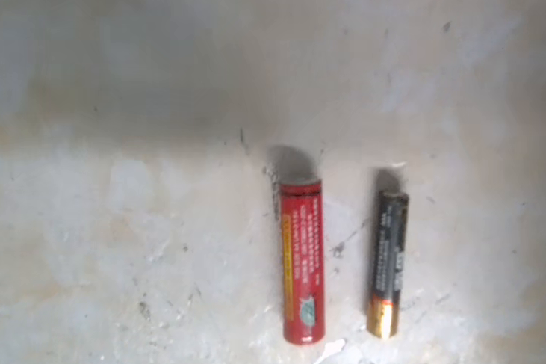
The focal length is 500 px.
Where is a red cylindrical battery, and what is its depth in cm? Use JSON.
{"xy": [299, 196], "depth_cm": 14.7}
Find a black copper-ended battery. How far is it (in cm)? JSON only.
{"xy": [384, 312], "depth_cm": 15.7}
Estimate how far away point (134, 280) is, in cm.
15.9
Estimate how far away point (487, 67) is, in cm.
15.7
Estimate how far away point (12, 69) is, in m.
0.148
